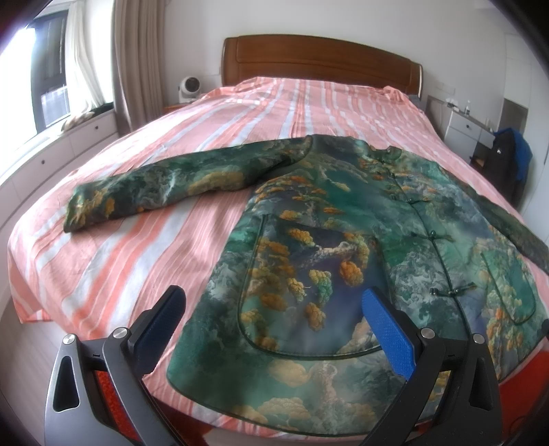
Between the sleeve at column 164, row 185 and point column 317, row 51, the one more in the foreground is the sleeve at column 164, row 185.
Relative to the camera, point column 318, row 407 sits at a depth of eleven centimetres.
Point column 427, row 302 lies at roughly sixteen centimetres from the camera.
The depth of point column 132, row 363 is five centimetres.
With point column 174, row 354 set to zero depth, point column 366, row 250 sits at eight centimetres.
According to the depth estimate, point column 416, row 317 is fifteen centimetres from the camera.
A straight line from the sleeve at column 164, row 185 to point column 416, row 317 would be thirty-seven centimetres long.
